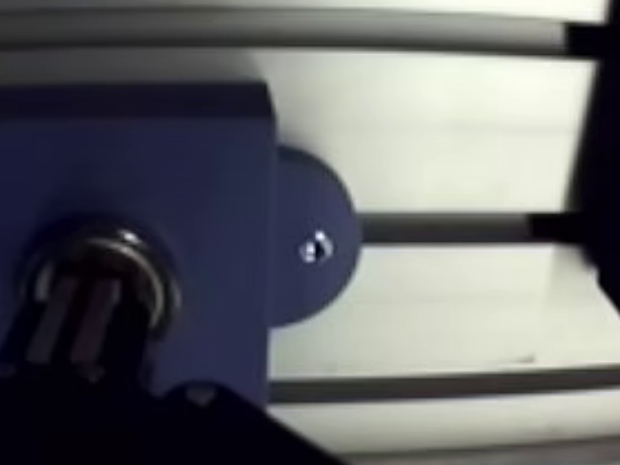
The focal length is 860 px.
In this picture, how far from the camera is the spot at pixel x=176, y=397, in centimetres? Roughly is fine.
13 cm
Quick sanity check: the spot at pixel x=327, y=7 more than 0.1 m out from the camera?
Yes
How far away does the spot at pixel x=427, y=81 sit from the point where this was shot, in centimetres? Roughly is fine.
20 cm
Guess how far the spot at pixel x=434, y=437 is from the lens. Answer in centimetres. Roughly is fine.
25 cm
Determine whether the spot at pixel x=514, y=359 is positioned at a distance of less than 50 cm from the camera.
Yes
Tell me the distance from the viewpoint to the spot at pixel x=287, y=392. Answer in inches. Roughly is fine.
9 in
